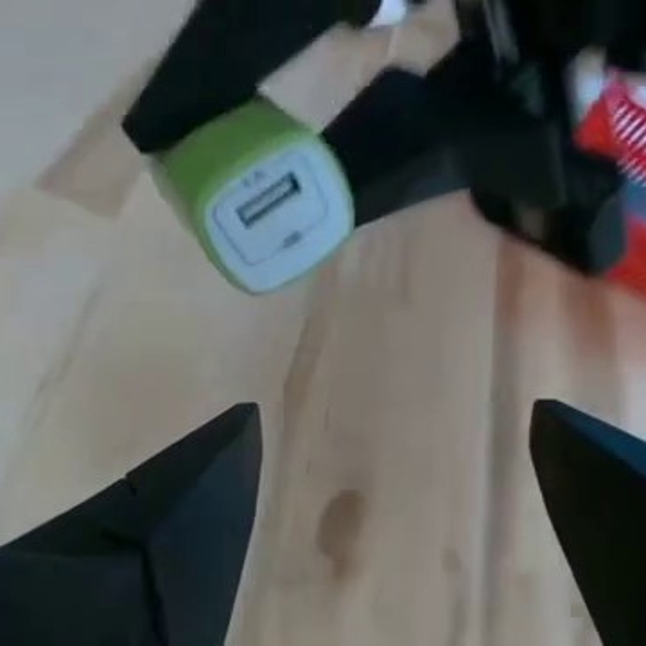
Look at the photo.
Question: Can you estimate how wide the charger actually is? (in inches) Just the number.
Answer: 1.1

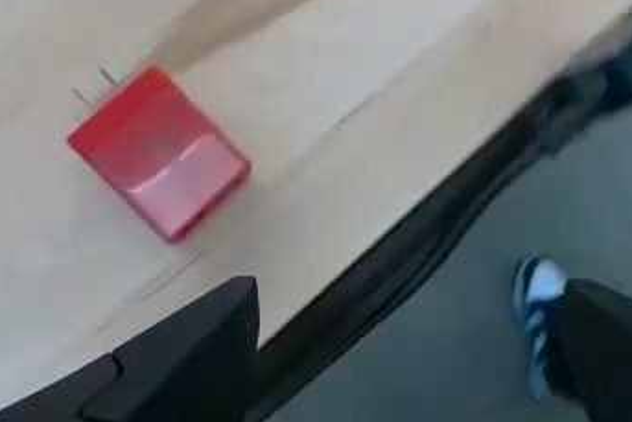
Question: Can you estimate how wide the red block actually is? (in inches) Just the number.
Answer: 2.2

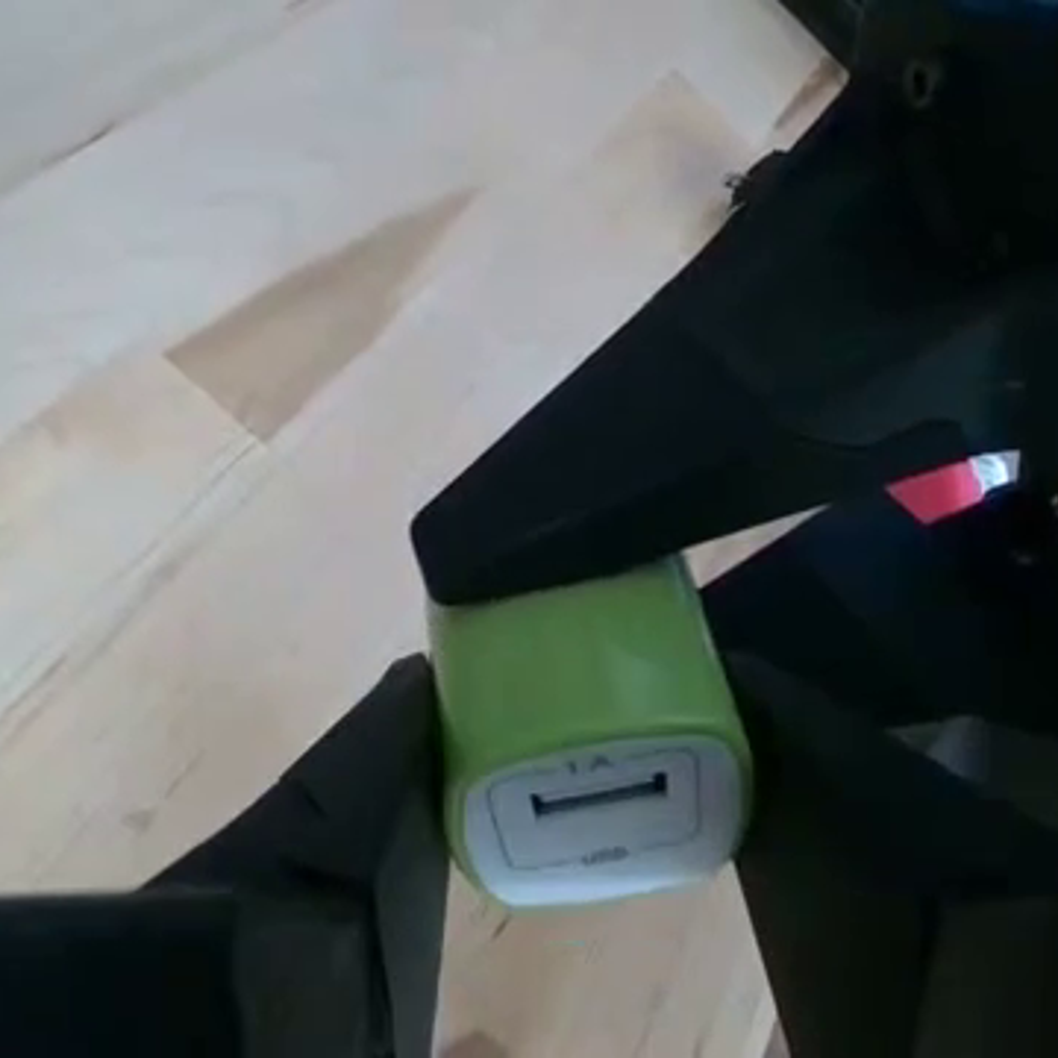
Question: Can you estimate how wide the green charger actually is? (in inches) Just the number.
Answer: 1.0

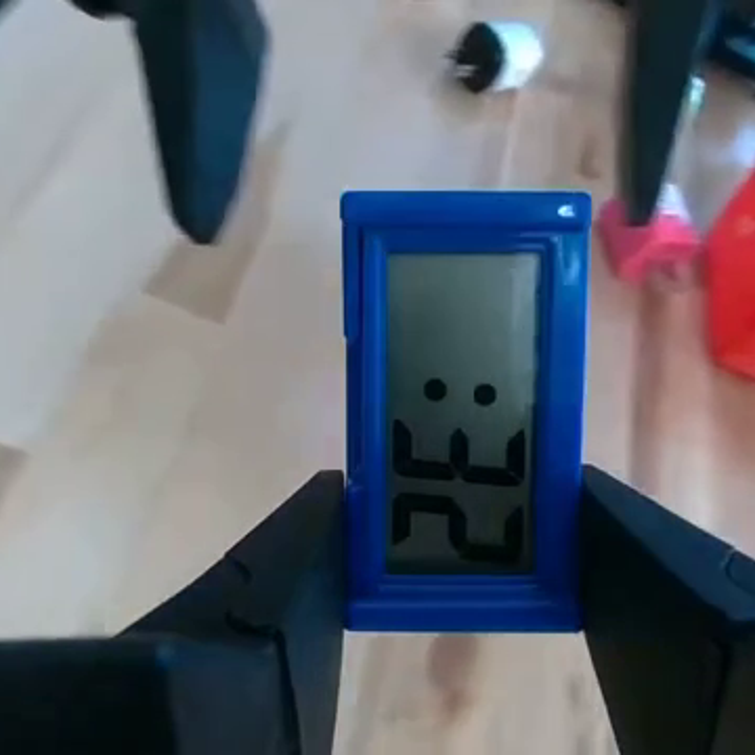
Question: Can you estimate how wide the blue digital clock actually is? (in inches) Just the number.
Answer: 1.3

